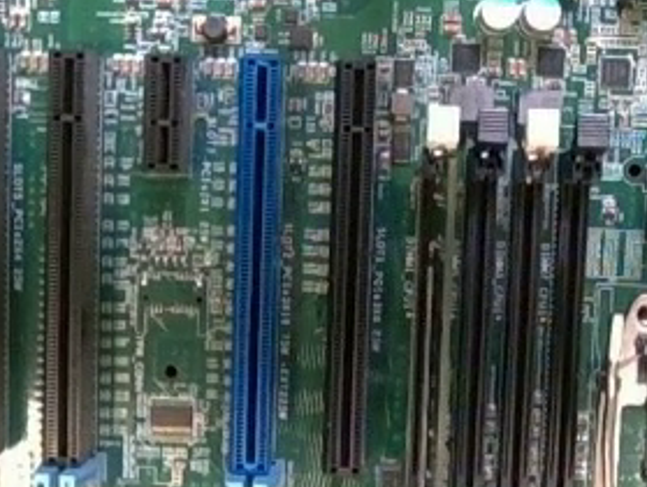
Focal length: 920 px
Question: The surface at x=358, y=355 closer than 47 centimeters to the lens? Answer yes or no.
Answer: yes

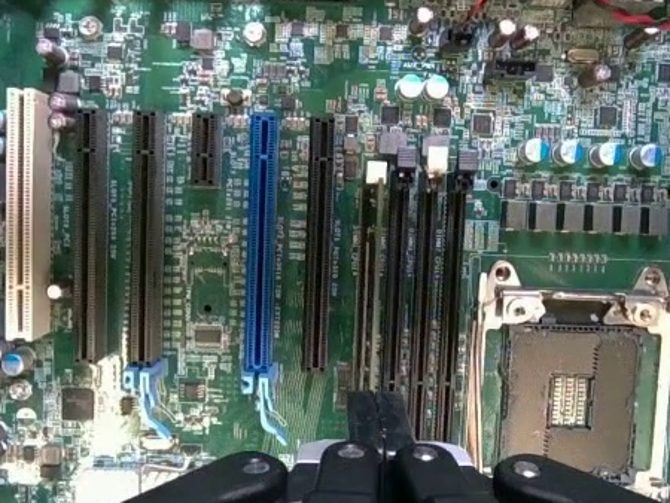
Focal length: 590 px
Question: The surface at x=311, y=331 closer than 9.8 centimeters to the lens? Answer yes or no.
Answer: no

